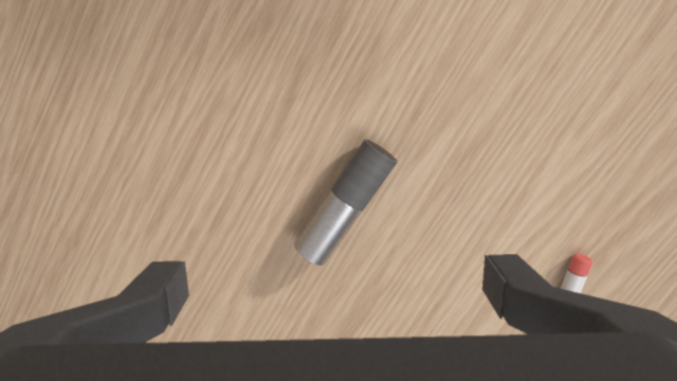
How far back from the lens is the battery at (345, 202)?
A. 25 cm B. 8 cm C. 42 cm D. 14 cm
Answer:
A
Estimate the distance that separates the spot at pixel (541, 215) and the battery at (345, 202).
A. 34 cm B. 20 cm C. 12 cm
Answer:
C
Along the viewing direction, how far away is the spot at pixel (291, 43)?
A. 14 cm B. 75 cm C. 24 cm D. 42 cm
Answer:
C
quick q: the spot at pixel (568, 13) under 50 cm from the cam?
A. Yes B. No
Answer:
A
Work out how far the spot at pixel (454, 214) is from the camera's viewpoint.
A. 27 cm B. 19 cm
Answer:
A
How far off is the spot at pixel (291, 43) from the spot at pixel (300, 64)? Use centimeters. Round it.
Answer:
1 cm.
